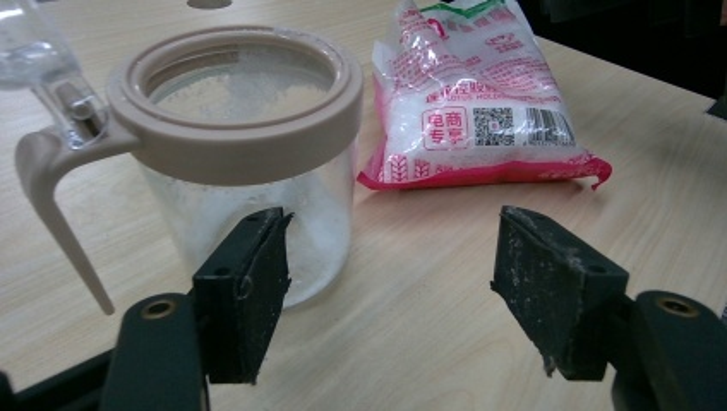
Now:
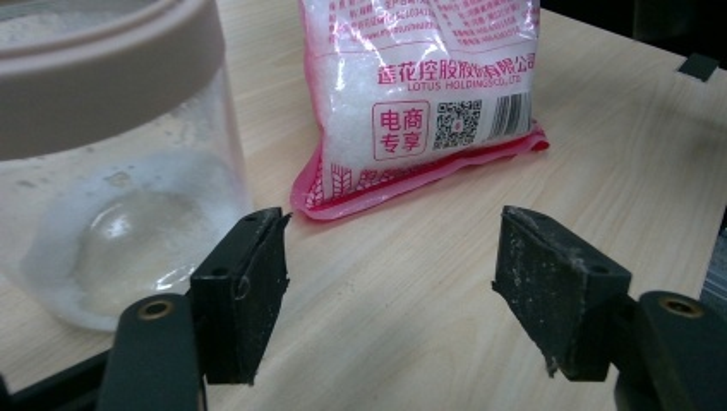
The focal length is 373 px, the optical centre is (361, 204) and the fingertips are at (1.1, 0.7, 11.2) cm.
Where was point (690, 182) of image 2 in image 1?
[716, 214]
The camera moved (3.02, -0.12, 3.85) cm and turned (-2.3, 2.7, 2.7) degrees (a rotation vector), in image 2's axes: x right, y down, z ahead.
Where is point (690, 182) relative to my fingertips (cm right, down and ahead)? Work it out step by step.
In image 1: (716, 214)
Lens distortion: small
With the camera's turn undone = (716, 214) rotated by (2.3, -2.7, -2.7) degrees = (684, 183)
Shift in x = 684 - 690 = -6 px, too small to triangulate
Estimated depth: about 20.4 cm
Right of the camera: about 18.2 cm
Down from the camera: about -1.2 cm
From the fingertips = (right, down, depth) - fingertips = (18.2, -1.2, 20.4) - (1.1, 0.7, 11.2) = (17.1, -1.9, 9.2) cm
Between the fingers? no
